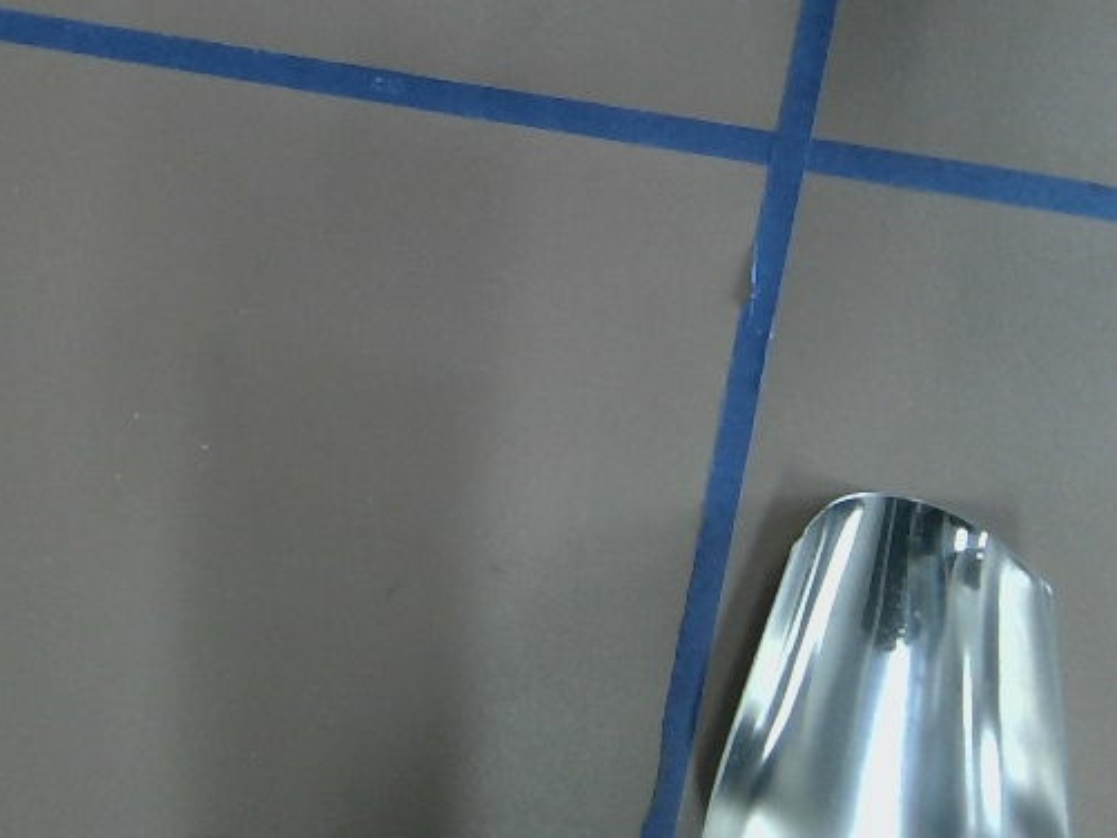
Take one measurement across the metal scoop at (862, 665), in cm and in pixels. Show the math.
True size: about 9.0 cm
Edge pixels: (750, 665), (1057, 665)
Apparent size = 1057 - 750 = 307 px
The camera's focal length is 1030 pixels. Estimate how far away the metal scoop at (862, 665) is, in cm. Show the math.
Distance = focal length * true size / apparent size = 1030 * 9.0 / 307 = 30.2 cm
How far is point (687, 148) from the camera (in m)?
0.303
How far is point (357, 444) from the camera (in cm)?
31.5
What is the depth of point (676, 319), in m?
0.306
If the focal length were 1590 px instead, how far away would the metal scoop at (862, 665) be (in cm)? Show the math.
Distance = focal length * true size / apparent size = 1590 * 9.0 / 307 = 46.6 cm
